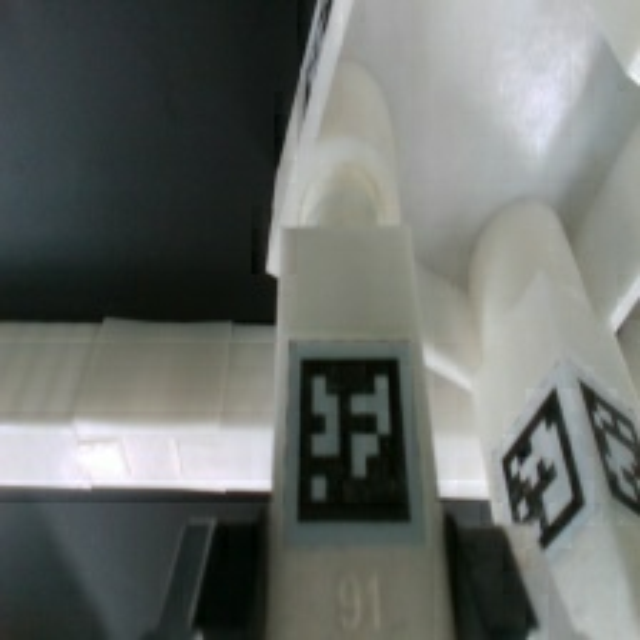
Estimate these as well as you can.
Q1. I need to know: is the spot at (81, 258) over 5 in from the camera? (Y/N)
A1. Y

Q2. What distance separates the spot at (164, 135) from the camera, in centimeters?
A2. Around 15.0 cm

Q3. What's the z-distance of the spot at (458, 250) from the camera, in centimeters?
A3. Around 16.2 cm

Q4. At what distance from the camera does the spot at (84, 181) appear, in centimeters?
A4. Around 15.8 cm

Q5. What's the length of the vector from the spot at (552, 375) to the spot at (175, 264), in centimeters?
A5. Around 12.9 cm

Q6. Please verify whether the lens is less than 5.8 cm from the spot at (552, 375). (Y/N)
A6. N

